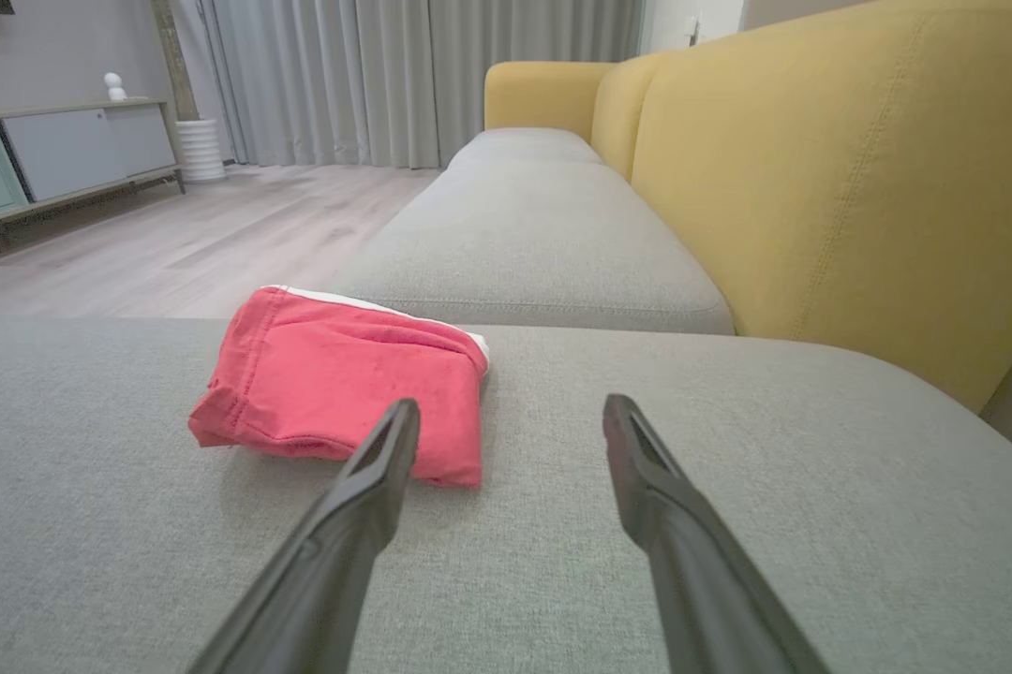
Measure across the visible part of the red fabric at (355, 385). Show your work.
Real size ≈ 13.8 cm
Endpoints: (218, 363), (478, 405)
Size in the image = √((478 − 218)² + (405 − 363)²) = 263 px
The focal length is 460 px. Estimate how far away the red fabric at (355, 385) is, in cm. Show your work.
Depth = focal length × real size / size in the image = 460 × 13.8 / 263 = 24.1 cm
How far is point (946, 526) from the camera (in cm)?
23.8
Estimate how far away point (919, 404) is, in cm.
34.9
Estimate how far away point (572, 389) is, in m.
0.330
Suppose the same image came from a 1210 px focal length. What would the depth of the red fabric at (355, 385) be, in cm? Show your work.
Depth = focal length × real size / size in the image = 1210 × 13.8 / 263 = 63.5 cm
